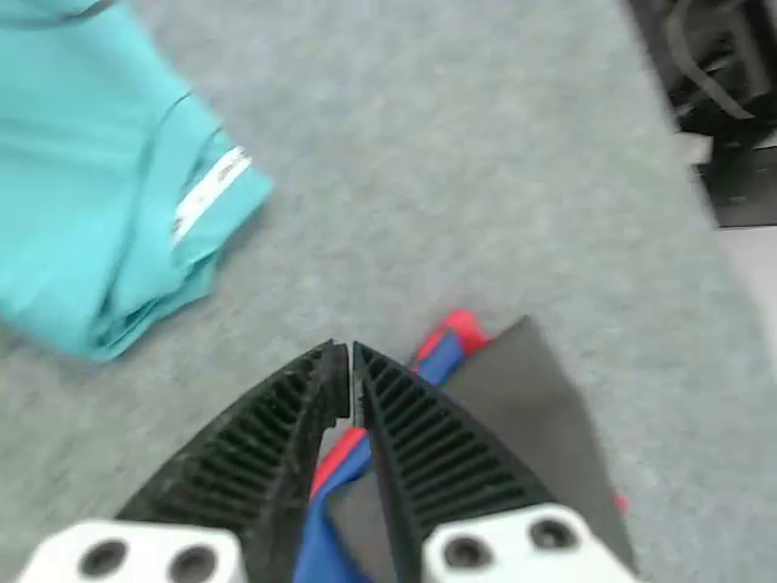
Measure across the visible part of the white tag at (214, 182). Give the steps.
Physical size: about 4.8 cm
Opposite edges: (174, 226), (243, 152)
Size in pixels = sqrt((243 - 174)^2 + (226 - 152)^2) = 101 px
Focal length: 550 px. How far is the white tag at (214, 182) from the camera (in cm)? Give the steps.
Distance from the camera = focal length * physical size / size in pixels = 550 * 4.8 / 101 = 26.1 cm
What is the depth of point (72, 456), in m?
0.245
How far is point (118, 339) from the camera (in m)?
0.239
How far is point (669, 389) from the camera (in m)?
0.391
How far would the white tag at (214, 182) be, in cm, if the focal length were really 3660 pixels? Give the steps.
Distance from the camera = focal length * physical size / size in pixels = 3660 * 4.8 / 101 = 173.9 cm
